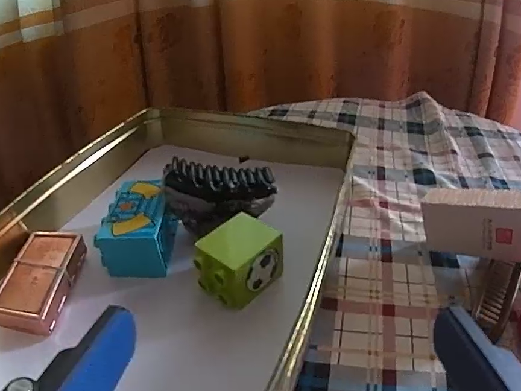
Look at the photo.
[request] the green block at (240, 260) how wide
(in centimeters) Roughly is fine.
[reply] 5
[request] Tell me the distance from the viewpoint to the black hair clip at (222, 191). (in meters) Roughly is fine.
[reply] 0.22
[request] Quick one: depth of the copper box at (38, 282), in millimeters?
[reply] 177
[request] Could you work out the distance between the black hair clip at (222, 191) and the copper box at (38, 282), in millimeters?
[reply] 125
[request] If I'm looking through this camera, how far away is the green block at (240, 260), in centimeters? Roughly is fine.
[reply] 18
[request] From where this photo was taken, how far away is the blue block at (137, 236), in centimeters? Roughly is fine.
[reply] 19
